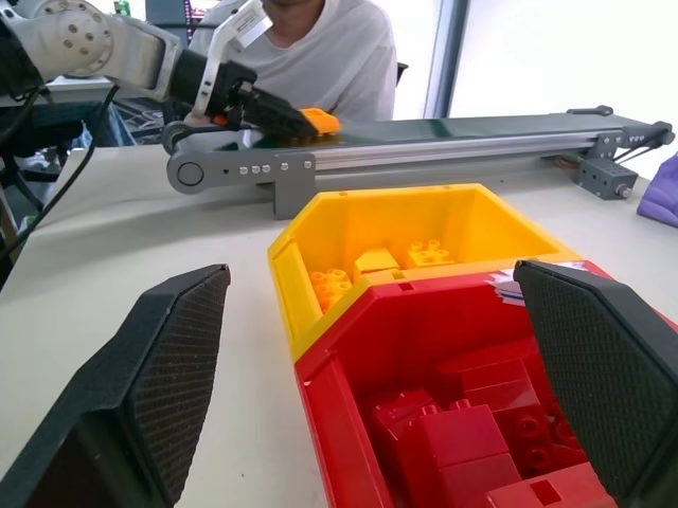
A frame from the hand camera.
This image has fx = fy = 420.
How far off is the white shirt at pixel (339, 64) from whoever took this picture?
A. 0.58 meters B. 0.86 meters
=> B.
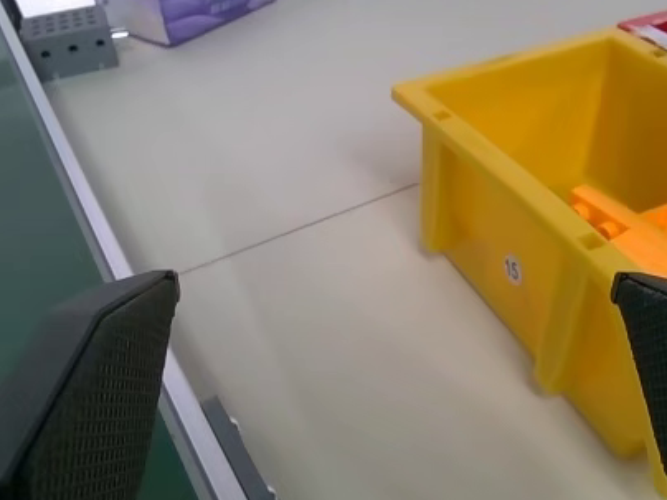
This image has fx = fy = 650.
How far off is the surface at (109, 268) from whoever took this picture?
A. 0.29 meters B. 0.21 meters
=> B.
